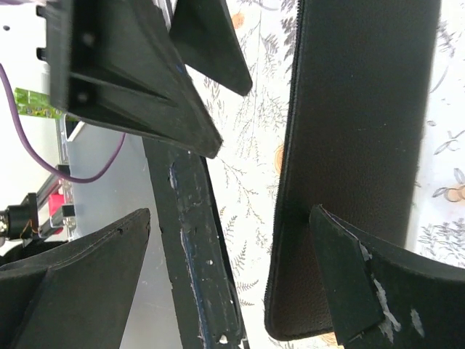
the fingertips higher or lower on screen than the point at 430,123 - Lower.
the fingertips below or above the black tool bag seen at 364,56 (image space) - Below.
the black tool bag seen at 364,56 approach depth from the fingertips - 71mm.
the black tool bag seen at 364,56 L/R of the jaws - Right.
